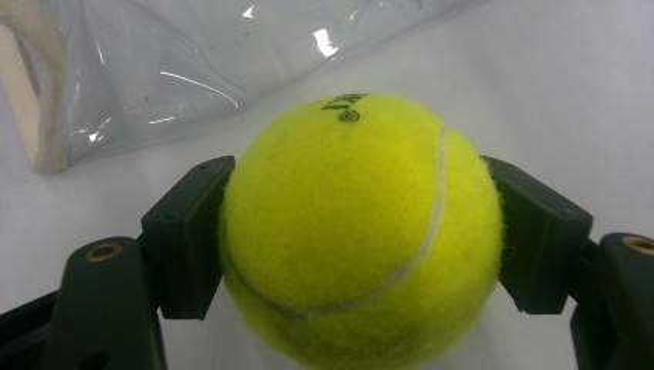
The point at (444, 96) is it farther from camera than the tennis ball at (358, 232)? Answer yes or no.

Yes.

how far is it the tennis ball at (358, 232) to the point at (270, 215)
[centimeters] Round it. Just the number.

2

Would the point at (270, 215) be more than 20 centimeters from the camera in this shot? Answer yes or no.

No.

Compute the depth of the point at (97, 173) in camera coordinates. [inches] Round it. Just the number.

5

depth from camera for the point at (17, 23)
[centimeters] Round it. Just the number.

7

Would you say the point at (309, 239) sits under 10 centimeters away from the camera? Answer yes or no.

Yes.

